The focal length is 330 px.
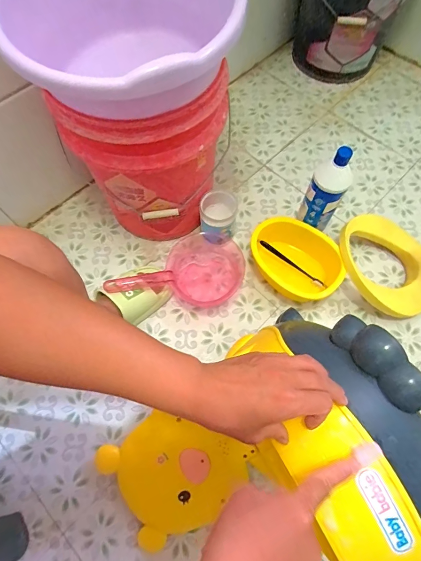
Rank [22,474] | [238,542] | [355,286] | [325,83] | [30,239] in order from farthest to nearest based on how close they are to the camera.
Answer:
[325,83] > [355,286] > [22,474] > [30,239] > [238,542]

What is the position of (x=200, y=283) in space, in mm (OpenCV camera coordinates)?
(-24, 7, 775)

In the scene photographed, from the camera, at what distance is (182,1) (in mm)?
644

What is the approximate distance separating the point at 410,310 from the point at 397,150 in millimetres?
508

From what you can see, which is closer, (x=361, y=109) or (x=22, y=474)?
(x=22, y=474)

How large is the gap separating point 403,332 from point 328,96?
77.2 cm

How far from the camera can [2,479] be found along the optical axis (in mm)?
629

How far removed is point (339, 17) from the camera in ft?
2.864

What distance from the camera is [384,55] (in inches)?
45.01

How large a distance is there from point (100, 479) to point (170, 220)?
54.6 cm

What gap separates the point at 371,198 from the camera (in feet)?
2.898

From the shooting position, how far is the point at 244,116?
3.286ft

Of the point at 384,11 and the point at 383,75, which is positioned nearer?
the point at 384,11

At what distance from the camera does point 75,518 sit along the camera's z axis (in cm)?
60.4

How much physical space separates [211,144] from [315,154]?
48.0 cm

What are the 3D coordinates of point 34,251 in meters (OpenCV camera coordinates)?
(-0.166, -0.027, 0.308)

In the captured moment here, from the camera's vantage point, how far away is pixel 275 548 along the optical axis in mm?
221

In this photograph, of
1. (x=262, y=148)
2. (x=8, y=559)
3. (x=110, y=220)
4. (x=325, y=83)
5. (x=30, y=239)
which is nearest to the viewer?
(x=30, y=239)

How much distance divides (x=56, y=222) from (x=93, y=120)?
0.456 metres

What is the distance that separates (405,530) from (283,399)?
184 mm

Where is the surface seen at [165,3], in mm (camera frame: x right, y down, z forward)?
(-88, -537, 635)

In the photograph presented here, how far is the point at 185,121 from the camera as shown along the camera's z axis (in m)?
0.495

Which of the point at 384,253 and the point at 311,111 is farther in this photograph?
the point at 311,111
